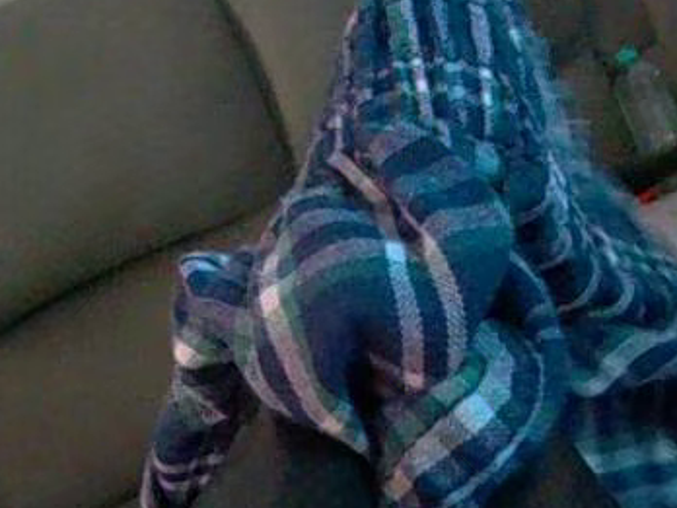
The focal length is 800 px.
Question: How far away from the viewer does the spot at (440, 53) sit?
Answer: 3.8 inches.

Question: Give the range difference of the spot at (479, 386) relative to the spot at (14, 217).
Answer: -32.5 inches.

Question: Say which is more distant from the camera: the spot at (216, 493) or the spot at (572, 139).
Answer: The spot at (572, 139).

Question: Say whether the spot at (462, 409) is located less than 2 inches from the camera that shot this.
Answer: Nope.

